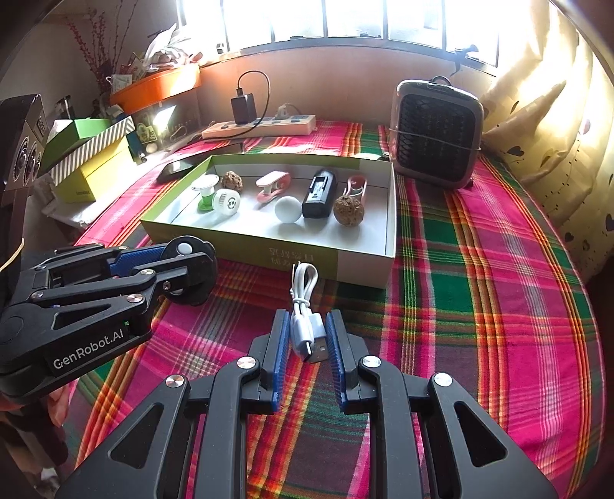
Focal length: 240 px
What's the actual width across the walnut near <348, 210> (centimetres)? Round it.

3cm

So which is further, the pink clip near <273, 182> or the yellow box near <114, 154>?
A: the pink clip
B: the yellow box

B

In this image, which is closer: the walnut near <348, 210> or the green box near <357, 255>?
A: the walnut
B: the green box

B

